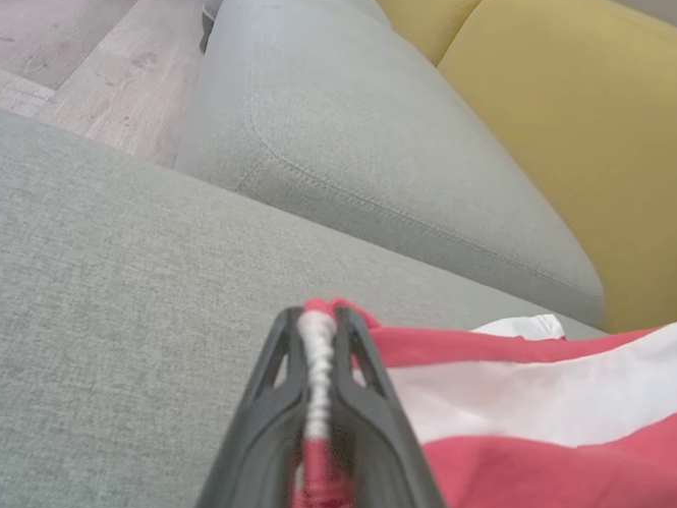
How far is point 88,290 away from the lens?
182 mm

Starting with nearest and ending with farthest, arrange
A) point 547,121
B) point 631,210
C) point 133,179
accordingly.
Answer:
point 133,179 → point 631,210 → point 547,121

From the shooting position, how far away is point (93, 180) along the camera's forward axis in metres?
0.249

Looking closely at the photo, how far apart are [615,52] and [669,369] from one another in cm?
88.6

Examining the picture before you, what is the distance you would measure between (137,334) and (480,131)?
34.71 inches

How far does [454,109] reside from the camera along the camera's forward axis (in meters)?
0.953

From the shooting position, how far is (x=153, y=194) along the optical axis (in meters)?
0.269

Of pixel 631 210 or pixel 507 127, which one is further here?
pixel 507 127

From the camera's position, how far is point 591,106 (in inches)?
36.18

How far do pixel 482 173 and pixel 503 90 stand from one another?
23.52 inches

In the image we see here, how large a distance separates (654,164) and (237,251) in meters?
0.740

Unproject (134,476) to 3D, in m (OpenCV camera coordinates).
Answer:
(-0.059, 0.065, 0.138)

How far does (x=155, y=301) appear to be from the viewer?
0.195 m

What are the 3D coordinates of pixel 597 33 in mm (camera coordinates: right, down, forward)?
(498, -426, 995)

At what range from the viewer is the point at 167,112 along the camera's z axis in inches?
46.86

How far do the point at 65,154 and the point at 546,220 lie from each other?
0.641 m

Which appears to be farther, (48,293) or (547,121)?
(547,121)

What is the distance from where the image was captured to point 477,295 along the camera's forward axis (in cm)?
37.9

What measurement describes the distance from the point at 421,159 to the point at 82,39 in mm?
1086

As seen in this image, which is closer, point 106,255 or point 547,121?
point 106,255

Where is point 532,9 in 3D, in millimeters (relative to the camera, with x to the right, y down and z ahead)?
(457, -575, 1214)

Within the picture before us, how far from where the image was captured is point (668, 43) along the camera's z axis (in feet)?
2.823

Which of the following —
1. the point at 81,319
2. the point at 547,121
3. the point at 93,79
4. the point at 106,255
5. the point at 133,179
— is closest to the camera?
the point at 81,319
